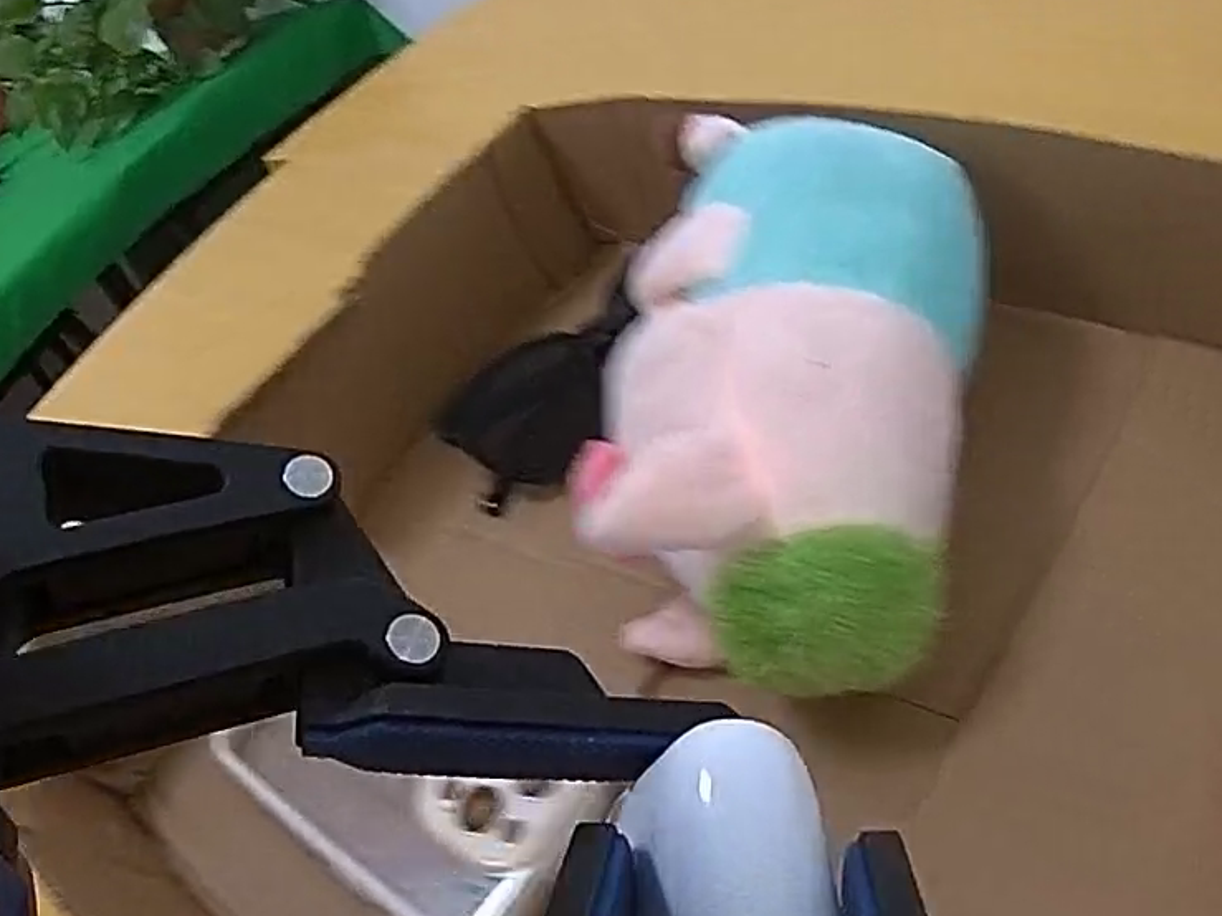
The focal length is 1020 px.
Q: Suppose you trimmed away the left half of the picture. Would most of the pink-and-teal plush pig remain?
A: yes
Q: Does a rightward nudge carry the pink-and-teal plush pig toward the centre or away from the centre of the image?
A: away from the centre
